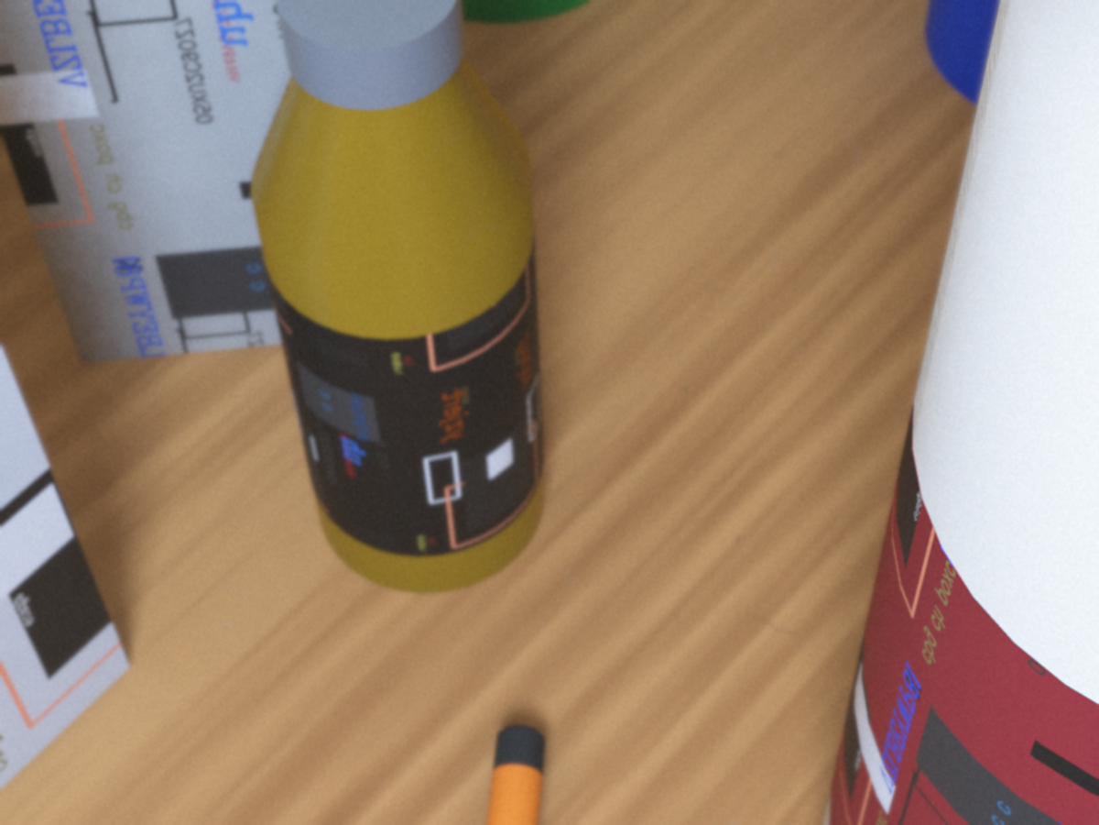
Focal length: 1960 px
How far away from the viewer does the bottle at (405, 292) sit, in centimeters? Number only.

34.1

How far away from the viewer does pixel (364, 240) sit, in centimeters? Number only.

33.5

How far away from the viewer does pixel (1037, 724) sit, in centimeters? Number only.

24.3

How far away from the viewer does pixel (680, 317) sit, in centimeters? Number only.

46.5

